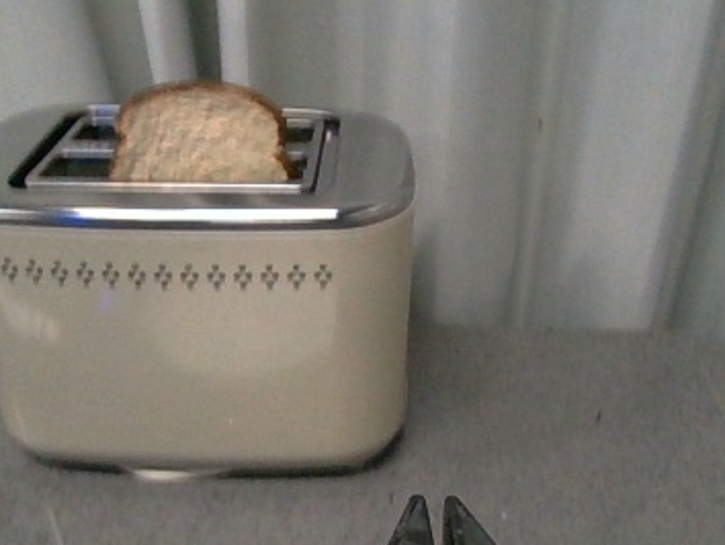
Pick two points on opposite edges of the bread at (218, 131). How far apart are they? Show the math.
Physical size: about 9.1 cm
Endpoints: (117, 131), (285, 131)
Size in the image = 285 - 117 = 168 px
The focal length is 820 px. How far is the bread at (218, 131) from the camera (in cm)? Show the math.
Depth = focal length * physical size / size in the image = 820 * 9.1 / 168 = 44.4 cm
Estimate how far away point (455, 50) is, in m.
0.538
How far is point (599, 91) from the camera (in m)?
0.571
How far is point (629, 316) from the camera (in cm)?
63.6
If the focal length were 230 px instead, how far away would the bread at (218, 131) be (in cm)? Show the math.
Depth = focal length * physical size / size in the image = 230 * 9.1 / 168 = 12.5 cm
